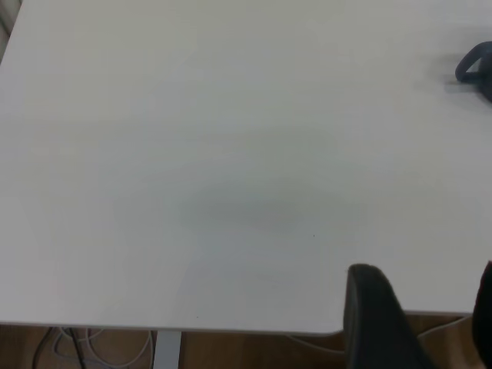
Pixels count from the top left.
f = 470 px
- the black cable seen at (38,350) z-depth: 119.4 cm.
